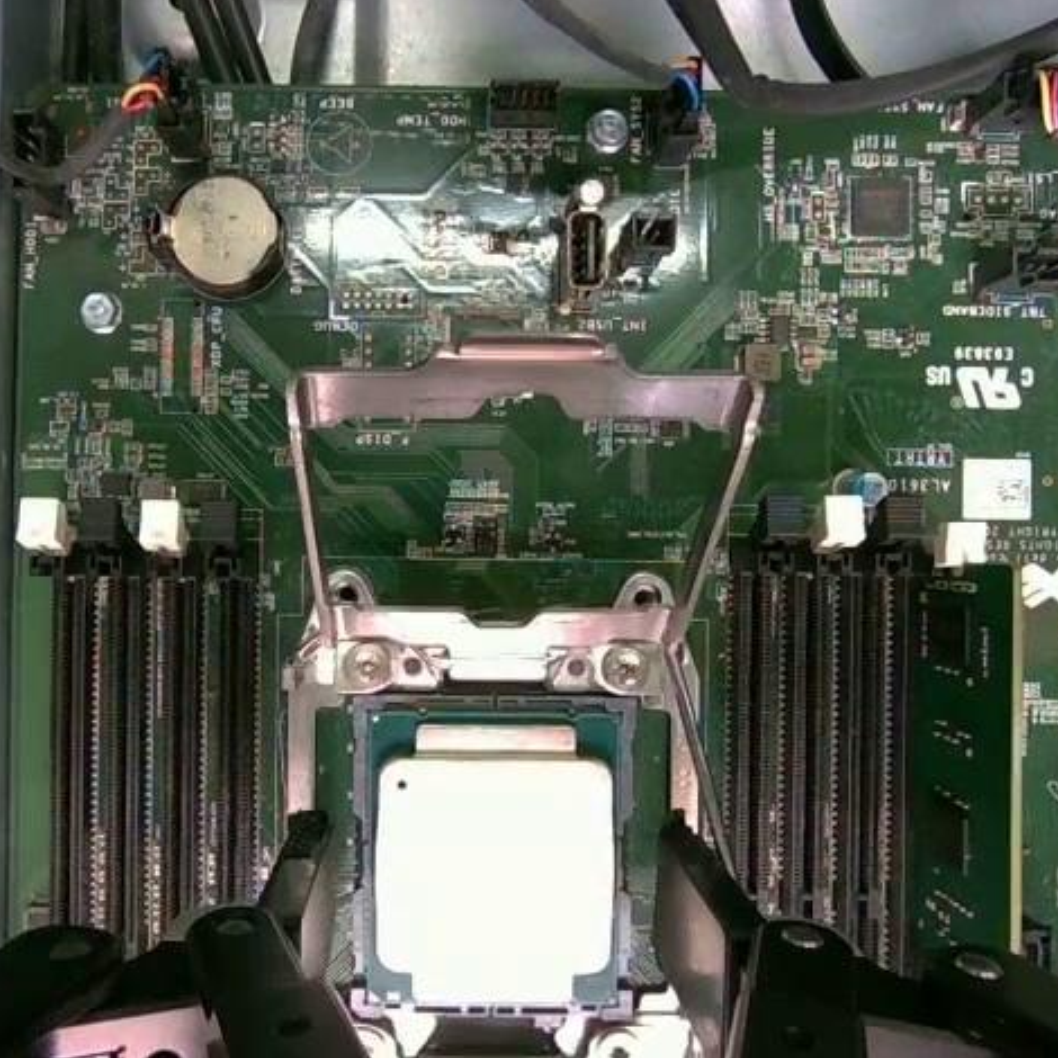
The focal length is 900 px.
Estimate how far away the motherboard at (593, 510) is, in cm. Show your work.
Actual size ~ 16.8 cm
Opposite edges: (586, 1006), (599, 90)
Size in pixels = sqrt((599 - 586)**2 + (1006 - 90)**2) = 916 px
Depth = focal length * actual size / size in pixels = 900 * 16.8 / 916 = 16.5 cm
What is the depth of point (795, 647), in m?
0.163
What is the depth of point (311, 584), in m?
0.165
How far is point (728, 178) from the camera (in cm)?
16.7
